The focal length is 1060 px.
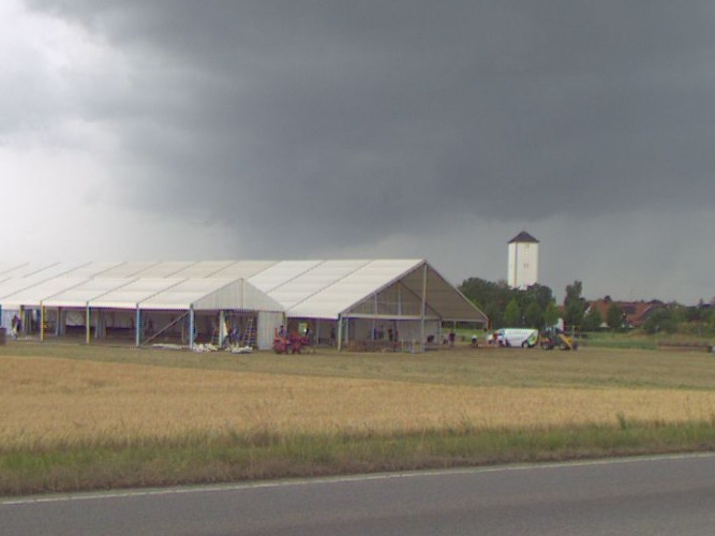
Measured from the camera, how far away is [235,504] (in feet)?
29.0

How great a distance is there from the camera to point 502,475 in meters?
11.4

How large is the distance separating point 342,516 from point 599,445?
7.02 meters

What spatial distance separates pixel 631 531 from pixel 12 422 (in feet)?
28.9

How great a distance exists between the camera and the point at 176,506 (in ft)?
28.6

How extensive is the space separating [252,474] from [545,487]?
9.55 feet

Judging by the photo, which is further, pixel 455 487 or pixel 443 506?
pixel 455 487

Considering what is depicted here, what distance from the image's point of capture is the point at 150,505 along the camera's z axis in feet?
28.7

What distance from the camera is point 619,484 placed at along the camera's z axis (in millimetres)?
11154

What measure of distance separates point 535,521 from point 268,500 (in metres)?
2.24

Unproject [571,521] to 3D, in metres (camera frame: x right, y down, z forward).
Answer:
(1.66, 1.93, 8.63)

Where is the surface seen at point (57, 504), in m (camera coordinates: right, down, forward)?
(-2.54, 1.92, 8.60)

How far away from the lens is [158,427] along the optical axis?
14.7 m

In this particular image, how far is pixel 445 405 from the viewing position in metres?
19.9

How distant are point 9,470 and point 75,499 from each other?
1.15m

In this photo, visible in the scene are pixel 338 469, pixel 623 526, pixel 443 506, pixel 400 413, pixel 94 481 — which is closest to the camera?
pixel 623 526

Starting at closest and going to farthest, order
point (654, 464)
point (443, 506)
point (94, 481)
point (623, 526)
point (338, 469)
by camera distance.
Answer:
point (623, 526) → point (443, 506) → point (94, 481) → point (338, 469) → point (654, 464)

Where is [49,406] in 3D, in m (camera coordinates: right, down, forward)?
(-5.03, 2.17, 16.66)

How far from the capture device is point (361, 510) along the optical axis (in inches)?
348

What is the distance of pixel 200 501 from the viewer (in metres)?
9.16

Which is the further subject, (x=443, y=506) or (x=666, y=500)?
(x=666, y=500)

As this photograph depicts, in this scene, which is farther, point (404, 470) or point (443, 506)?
point (404, 470)

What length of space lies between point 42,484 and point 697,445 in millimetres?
9480
